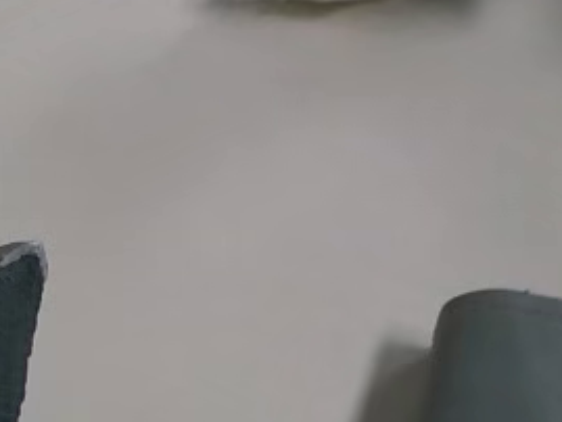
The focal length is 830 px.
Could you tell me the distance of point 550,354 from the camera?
0.601 ft

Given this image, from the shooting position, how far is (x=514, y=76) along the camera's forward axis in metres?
0.30

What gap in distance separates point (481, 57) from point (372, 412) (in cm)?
15.7

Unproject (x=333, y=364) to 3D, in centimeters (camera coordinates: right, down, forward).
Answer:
(1.3, 3.9, 21.1)

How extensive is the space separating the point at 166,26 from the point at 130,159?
0.07 m

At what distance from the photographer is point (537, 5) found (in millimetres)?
331

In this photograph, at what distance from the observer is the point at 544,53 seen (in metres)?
0.31

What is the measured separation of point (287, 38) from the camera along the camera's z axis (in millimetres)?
304

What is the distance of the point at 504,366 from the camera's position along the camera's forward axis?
18.2 cm

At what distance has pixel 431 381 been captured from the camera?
0.19 meters

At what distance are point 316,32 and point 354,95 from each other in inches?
1.45

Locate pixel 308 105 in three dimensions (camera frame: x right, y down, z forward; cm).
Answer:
(0.9, -3.6, 28.0)

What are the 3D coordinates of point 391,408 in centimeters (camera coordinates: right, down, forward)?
(2.7, 4.8, 20.4)

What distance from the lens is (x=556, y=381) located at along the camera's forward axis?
0.18 metres

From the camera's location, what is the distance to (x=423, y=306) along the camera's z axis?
0.23 metres
